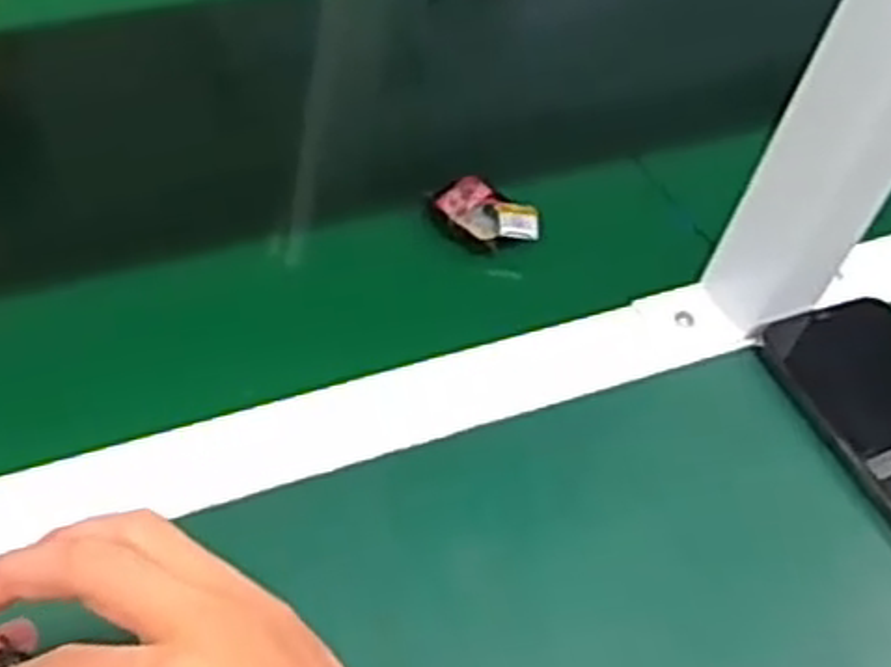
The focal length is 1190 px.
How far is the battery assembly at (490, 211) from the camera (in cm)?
61.1
